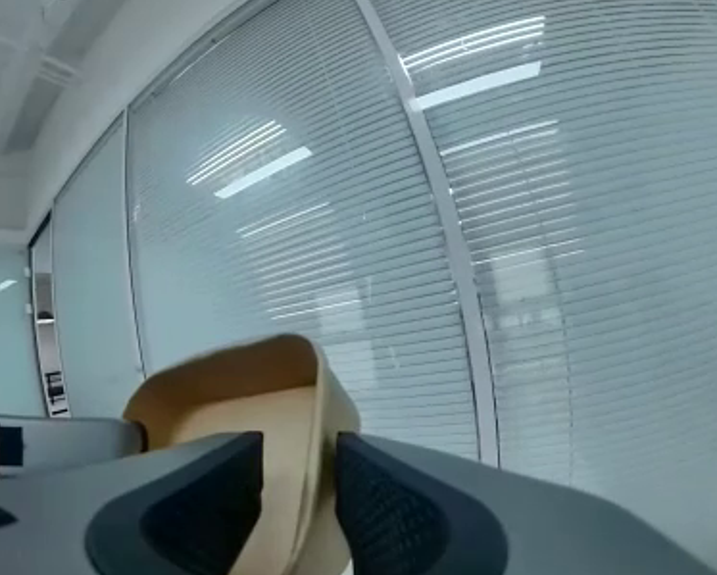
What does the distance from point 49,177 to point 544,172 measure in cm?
274.3

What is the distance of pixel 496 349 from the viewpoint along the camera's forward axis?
0.536 metres

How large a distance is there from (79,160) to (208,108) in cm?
109.8

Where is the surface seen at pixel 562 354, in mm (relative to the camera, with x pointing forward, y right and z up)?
(495, 385, -120)

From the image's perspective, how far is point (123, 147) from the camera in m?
0.930

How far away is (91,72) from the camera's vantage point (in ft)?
3.799

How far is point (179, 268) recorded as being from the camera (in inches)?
32.06

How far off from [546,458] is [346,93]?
0.916m

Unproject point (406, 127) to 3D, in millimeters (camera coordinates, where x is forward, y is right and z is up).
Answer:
(598, 112, 346)

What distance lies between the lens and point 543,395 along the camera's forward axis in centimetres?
50.4

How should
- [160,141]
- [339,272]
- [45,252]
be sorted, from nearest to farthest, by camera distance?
[339,272], [160,141], [45,252]

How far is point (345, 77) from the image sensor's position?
2.115ft

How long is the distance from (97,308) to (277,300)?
3.362 ft

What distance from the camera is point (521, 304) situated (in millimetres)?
523

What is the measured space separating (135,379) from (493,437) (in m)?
1.163

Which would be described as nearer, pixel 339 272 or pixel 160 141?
pixel 339 272

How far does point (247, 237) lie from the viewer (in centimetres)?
73.1

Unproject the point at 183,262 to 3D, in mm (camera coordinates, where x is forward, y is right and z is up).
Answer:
(810, -548, 84)

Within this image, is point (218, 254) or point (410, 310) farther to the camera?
point (218, 254)

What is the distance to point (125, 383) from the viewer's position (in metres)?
0.901

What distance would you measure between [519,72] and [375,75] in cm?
32.1

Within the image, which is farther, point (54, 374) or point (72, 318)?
point (54, 374)

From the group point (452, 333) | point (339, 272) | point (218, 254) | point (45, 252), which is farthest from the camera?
point (45, 252)
